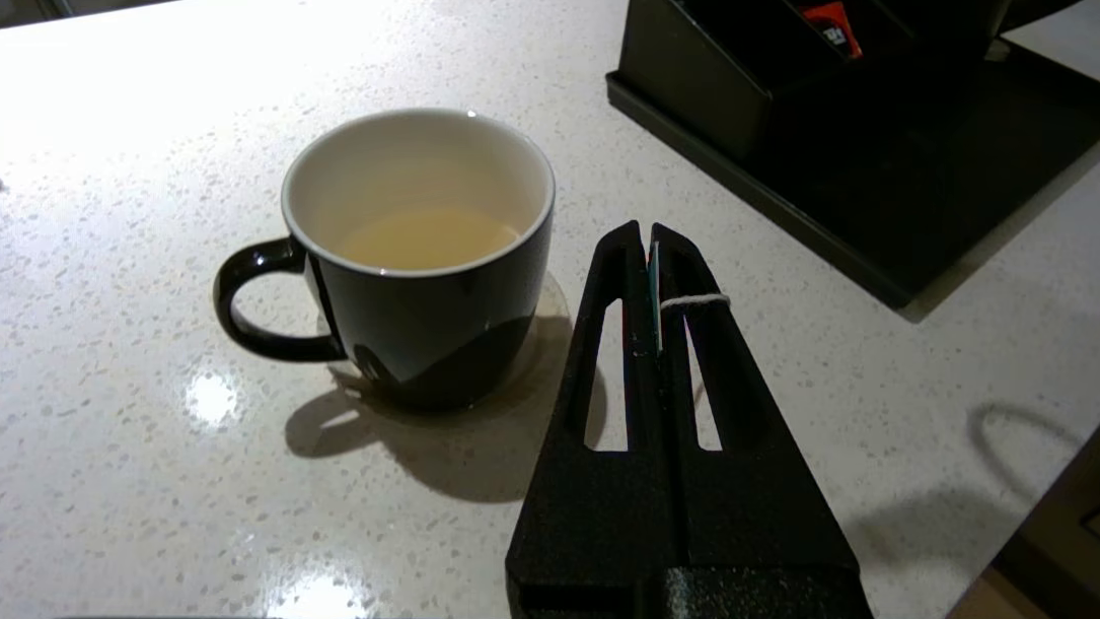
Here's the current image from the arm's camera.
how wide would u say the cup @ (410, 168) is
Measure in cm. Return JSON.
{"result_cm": 9.1}
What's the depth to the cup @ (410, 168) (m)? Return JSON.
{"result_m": 0.260}
